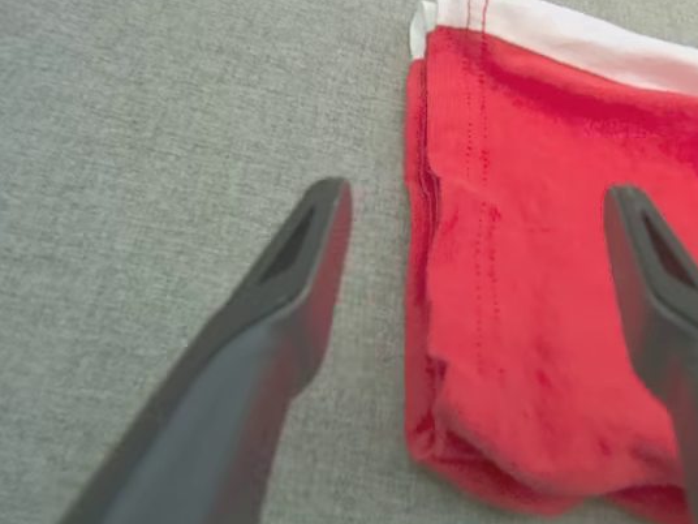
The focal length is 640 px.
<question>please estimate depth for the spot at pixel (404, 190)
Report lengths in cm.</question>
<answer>17.7 centimetres</answer>
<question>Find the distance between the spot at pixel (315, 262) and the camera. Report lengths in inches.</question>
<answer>3.4 inches</answer>
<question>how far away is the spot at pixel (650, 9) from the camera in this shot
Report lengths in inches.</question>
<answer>9.4 inches</answer>
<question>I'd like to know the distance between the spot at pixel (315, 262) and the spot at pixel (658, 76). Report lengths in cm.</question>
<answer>15.9 centimetres</answer>
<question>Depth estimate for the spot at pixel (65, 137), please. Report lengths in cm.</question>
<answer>17.1 centimetres</answer>
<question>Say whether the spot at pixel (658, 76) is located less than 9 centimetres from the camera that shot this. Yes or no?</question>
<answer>no</answer>
